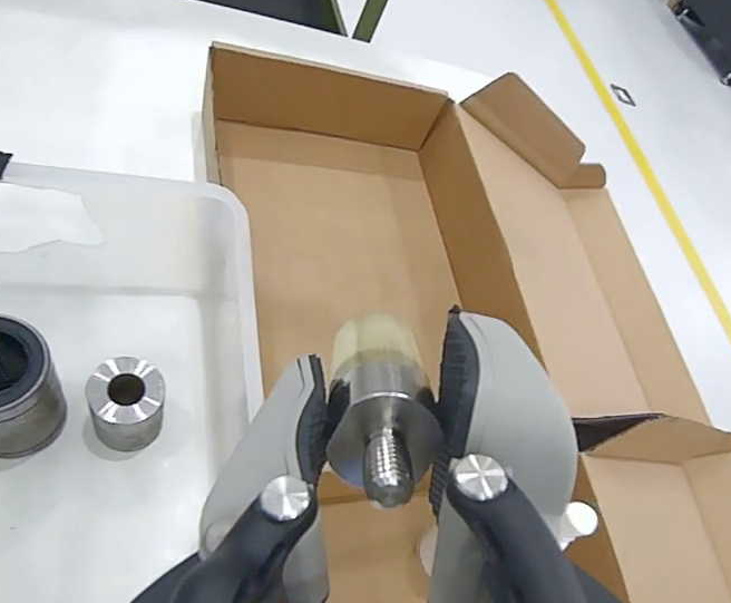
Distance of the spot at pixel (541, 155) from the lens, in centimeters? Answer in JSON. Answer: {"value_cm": 58.3}
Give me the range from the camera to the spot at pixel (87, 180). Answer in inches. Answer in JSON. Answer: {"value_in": 11.5}
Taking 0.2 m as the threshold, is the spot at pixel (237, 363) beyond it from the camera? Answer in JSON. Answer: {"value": true}
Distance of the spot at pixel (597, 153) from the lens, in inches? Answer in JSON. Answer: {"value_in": 78.1}
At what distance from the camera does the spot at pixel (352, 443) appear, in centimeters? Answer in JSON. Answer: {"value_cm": 11.5}
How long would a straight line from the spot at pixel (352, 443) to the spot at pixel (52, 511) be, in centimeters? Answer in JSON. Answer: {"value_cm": 25.7}
